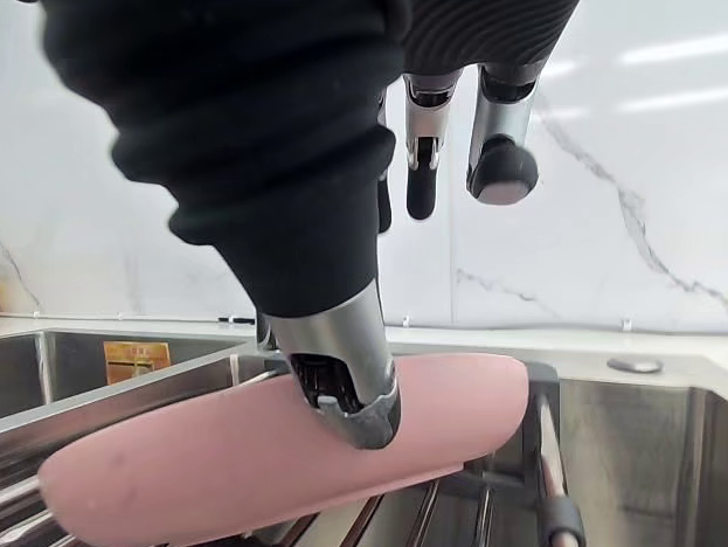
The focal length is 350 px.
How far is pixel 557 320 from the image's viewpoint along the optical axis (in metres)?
0.398

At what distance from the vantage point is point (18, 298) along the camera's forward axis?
71.0cm

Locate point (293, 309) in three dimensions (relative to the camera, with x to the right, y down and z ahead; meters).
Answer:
(-0.013, 0.007, 0.064)

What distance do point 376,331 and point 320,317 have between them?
0.018m

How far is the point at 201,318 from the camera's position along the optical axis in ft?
1.816

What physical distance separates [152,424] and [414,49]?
11.9 centimetres

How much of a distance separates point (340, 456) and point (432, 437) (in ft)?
0.090

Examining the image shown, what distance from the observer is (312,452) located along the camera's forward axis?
0.310 ft

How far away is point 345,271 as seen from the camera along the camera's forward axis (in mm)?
63

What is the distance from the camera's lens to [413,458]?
10.1 centimetres

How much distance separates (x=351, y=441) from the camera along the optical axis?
9.1 centimetres

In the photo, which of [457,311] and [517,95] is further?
[457,311]

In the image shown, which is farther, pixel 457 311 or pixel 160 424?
pixel 457 311

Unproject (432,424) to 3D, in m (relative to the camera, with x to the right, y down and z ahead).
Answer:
(0.020, 0.044, 0.102)

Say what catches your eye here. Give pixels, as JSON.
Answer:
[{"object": "marble wall", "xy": [623, 228]}]

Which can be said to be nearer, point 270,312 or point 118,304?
point 270,312

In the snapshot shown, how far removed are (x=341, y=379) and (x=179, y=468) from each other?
2.25 inches

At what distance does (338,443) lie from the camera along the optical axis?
0.311 ft
